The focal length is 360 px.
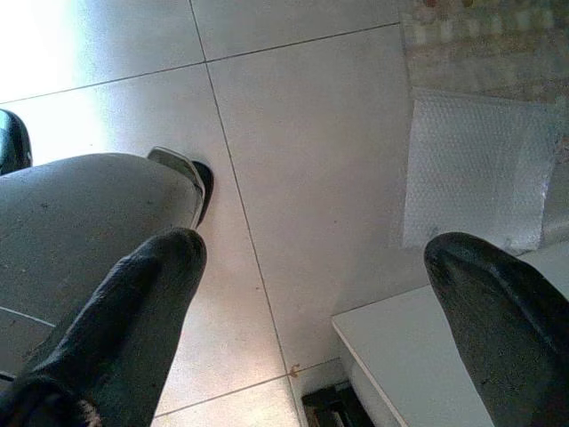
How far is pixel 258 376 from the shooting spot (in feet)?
2.203

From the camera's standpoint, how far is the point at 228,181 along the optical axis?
0.591 metres

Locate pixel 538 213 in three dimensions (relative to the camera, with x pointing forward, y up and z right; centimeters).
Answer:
(66.0, -0.7, 46.6)

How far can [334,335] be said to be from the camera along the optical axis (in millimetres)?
672

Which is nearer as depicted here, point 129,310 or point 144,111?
point 129,310

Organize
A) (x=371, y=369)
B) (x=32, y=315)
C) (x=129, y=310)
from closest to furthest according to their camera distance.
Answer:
(x=129, y=310)
(x=32, y=315)
(x=371, y=369)

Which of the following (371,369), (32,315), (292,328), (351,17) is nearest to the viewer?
(32,315)

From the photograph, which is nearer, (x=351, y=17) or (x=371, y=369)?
(x=371, y=369)

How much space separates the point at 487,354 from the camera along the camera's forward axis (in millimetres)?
77

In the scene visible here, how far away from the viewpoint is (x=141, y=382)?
67mm

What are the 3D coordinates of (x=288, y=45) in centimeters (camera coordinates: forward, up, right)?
(56.8, 25.8, 0.5)

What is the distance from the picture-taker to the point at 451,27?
59.1cm

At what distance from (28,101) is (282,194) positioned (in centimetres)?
40.4

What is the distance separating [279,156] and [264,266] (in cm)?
19.3

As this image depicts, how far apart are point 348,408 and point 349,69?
0.587 meters

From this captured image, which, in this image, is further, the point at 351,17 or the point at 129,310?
the point at 351,17

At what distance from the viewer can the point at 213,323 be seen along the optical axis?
639 millimetres

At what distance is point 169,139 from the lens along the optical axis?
0.564 meters

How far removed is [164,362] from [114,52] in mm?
573

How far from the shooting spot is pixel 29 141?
0.529 metres

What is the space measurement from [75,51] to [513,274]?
625 millimetres

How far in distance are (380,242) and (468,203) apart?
171 mm

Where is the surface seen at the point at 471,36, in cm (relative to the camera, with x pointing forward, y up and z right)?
(59.8, 28.9, 31.1)
